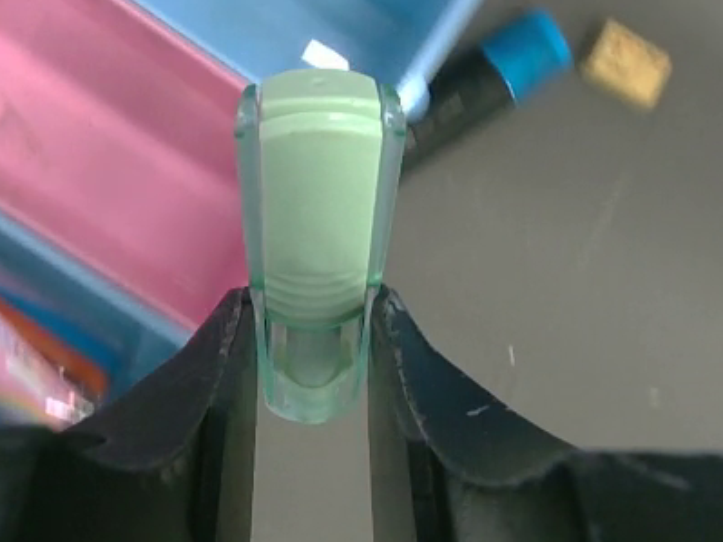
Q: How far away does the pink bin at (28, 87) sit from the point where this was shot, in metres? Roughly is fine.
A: Approx. 0.26 metres.
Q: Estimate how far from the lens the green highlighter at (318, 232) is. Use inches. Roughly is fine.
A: Approx. 5 inches.
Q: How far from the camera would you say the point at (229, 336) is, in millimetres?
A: Approx. 114 millimetres.
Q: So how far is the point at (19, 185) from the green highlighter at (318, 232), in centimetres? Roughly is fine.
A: Approx. 19 centimetres.
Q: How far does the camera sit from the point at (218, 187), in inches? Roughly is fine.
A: Approx. 11 inches.
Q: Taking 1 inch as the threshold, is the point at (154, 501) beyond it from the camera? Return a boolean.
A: True
